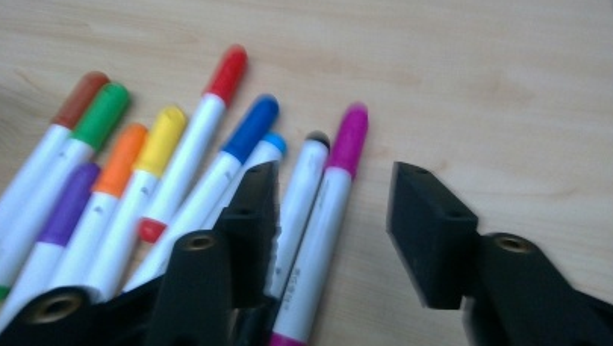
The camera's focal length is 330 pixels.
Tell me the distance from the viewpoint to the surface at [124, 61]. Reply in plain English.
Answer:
Somewhere near 23.9cm.
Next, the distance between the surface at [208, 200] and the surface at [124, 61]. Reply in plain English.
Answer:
About 14.7cm apart.
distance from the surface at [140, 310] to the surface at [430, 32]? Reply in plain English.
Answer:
That's roughly 24.6cm.
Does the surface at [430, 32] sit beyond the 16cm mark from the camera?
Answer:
Yes
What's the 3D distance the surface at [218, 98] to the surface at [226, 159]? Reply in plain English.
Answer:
Best guess: 4.6cm.
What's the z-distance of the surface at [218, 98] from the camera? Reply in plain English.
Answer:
19.9cm or so.
